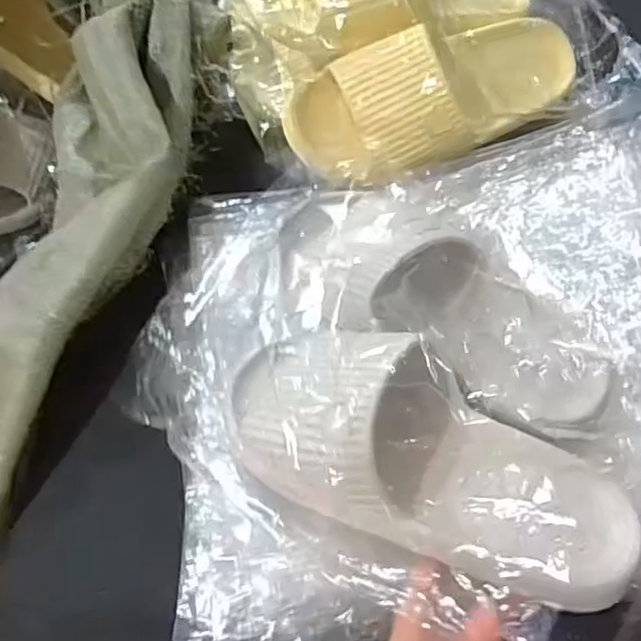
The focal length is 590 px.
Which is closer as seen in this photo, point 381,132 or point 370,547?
point 370,547

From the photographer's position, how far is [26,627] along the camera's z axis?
0.424 metres

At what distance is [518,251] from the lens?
42.9 cm

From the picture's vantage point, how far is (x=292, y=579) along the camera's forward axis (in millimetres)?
334

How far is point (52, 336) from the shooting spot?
0.440 m

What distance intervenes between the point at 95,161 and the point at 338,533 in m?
0.369

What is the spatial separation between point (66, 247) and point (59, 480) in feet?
0.537

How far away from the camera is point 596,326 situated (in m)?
0.393

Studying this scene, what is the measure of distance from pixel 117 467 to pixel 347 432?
216 mm

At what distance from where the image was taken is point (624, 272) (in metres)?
0.392

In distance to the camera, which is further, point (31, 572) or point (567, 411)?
point (31, 572)

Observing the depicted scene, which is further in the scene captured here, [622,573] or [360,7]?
[360,7]

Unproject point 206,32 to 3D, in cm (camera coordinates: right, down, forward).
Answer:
(-9.1, -24.6, 52.0)

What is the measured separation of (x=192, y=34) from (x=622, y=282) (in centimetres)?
40.4

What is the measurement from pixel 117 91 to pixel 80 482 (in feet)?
0.957

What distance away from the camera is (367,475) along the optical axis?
0.314m

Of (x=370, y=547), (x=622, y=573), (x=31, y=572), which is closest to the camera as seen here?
(x=622, y=573)

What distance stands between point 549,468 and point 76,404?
1.246 feet

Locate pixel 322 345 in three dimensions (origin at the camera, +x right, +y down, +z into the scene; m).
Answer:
(0.004, 0.014, 0.329)

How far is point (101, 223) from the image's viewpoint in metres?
0.449

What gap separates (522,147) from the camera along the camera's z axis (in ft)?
1.451

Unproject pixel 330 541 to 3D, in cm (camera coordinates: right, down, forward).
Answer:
(0.9, 12.6, 33.9)

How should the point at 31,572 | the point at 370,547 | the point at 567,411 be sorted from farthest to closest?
the point at 31,572 → the point at 567,411 → the point at 370,547
